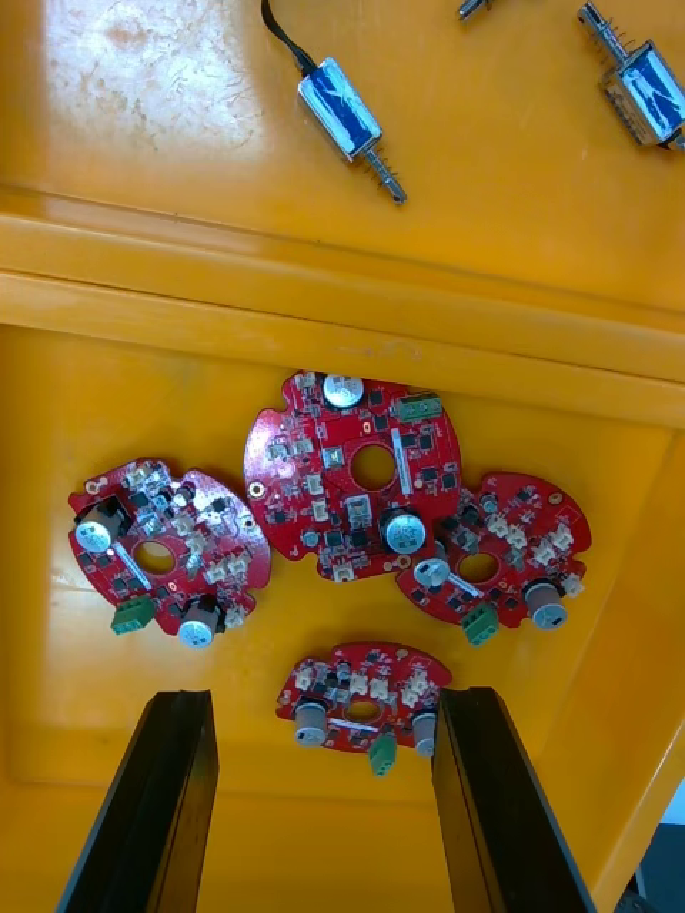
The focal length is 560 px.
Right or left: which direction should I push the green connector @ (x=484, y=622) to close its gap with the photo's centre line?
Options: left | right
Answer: left
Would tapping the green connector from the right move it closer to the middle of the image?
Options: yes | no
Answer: yes
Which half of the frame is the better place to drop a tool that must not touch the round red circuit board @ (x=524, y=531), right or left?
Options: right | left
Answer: left
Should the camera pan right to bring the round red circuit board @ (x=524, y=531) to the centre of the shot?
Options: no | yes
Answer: yes
